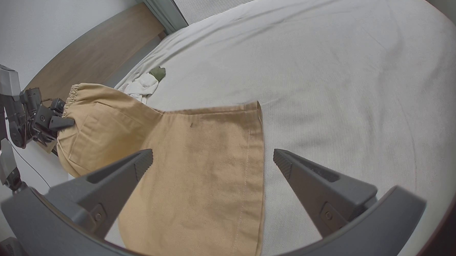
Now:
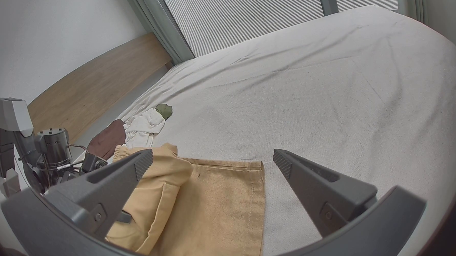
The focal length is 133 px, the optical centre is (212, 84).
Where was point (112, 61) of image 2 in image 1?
[103, 34]
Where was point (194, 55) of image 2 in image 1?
[188, 23]
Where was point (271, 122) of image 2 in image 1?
[267, 67]
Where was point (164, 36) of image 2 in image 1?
[156, 5]
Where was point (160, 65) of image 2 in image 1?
[153, 35]
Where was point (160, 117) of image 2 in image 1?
[154, 78]
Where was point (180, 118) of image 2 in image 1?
[173, 77]
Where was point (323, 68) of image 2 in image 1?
[321, 20]
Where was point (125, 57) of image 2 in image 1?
[116, 29]
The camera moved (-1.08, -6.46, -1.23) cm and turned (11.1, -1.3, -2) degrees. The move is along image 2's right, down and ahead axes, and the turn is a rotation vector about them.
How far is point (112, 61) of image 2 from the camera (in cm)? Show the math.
In image 1: (103, 34)
Lens distortion: too large to triangulate
Depth by eye ≈ 93.8 cm
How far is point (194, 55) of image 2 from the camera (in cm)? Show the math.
In image 1: (188, 23)
Lens distortion: small
Without the rotation = (188, 23) rotated by (-11.1, 1.3, 2) degrees = (194, 51)
Shift in y = 51 - 55 = -4 px, too small to triangulate
Depth by eye ≈ 144.7 cm
